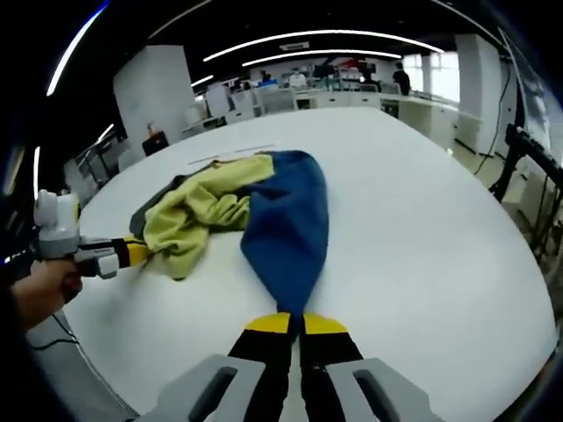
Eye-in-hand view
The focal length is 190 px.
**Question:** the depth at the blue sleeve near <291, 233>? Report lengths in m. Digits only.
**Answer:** 0.178

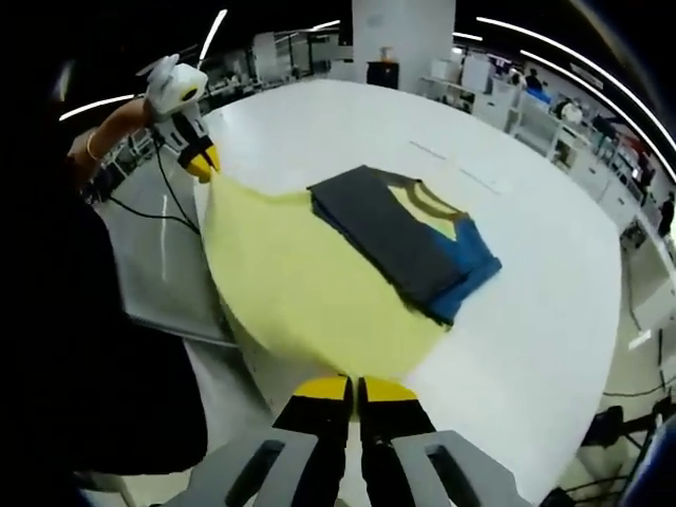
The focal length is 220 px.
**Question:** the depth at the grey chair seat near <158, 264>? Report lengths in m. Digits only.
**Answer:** 0.239

